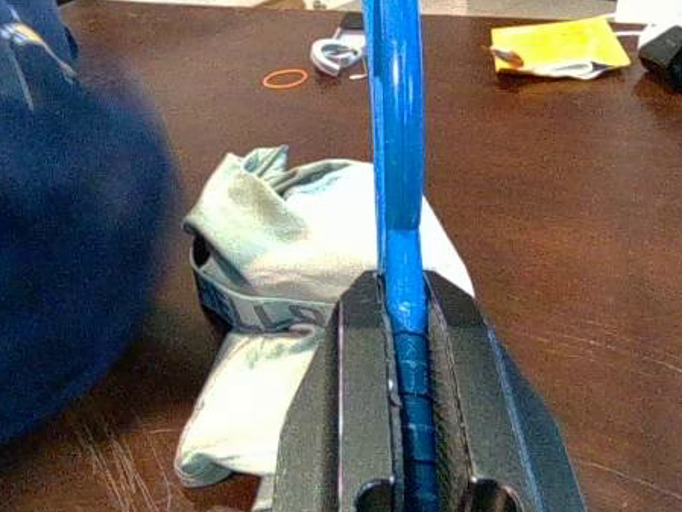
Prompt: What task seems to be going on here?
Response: The gripper seems to be holding a blue object above a pale piece of clothing on a table, though the exact goal isn't clear.

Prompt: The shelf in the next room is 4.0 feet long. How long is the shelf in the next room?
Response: The shelf in the next room is 4.0 feet long.

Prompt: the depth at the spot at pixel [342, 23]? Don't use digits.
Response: Sixty-four centimetres.

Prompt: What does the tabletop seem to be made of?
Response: It seems to be made of dark brown wood.

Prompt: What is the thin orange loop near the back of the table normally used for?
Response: It looks like a rubber band, which is normally used to hold things together.

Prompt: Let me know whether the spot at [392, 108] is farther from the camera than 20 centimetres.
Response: No.

